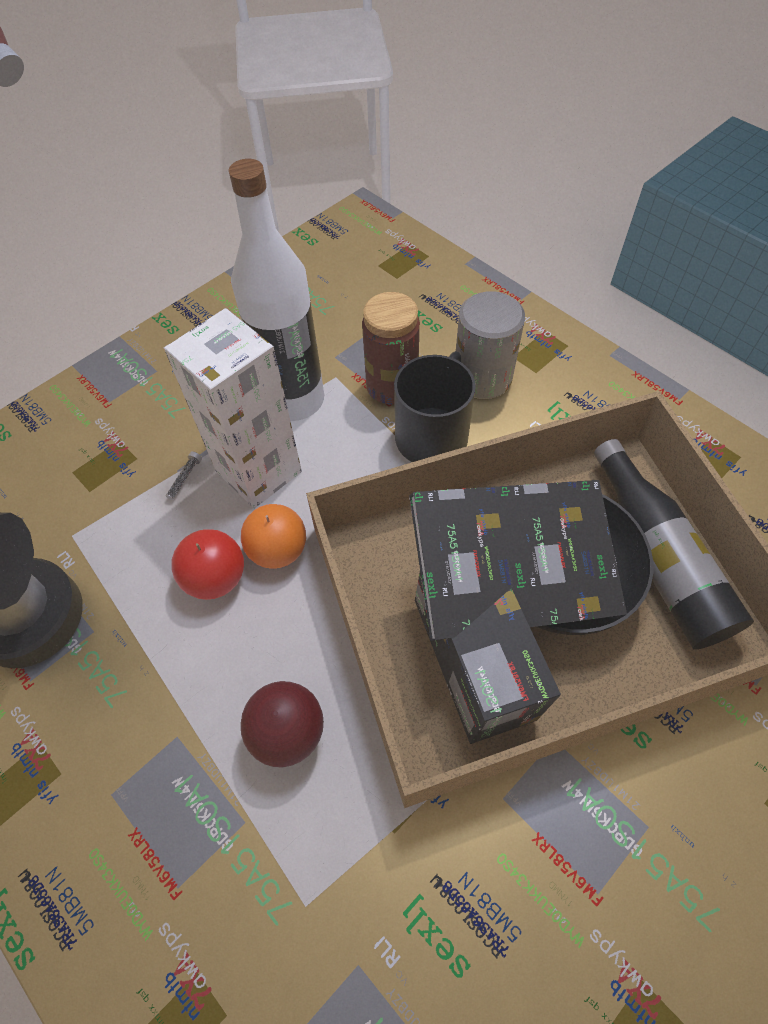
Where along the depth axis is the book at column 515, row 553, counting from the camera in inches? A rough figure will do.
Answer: 24 inches.
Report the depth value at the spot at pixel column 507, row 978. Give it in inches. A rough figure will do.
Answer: 21 inches.
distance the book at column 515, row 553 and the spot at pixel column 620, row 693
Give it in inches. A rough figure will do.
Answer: 7 inches.
